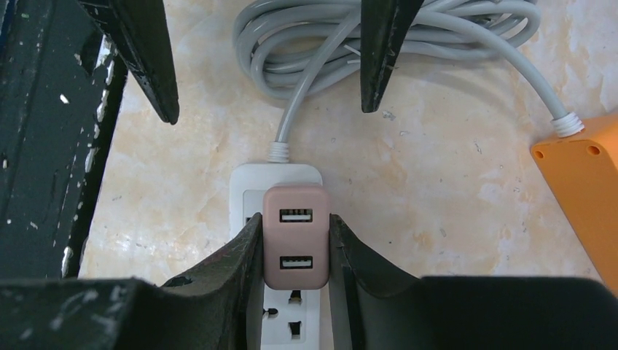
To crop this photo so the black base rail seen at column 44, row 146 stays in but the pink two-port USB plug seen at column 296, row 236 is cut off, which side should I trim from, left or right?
Right.
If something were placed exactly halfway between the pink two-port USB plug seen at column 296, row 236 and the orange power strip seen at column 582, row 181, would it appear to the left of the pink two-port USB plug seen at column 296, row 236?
No.
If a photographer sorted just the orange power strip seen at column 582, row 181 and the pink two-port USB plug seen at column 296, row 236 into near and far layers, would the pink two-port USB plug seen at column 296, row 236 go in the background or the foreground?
The foreground.
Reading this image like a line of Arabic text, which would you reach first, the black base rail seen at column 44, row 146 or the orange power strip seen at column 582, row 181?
The orange power strip.
